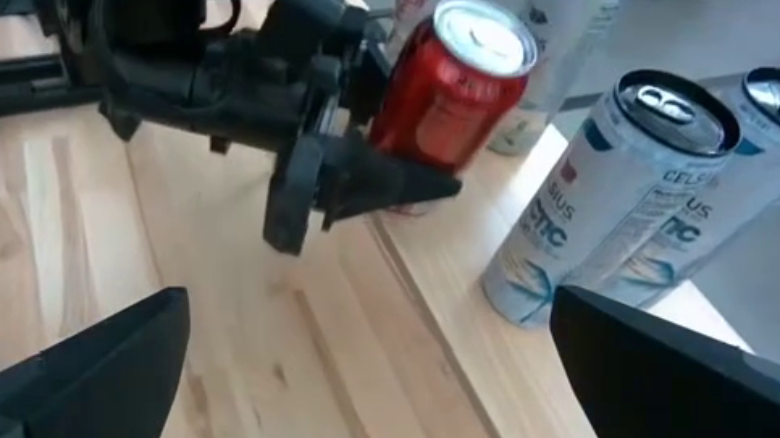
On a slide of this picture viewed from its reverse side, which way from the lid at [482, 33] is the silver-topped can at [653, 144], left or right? left
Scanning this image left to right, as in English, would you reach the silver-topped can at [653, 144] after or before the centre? after
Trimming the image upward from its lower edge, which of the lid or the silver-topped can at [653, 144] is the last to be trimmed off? the lid
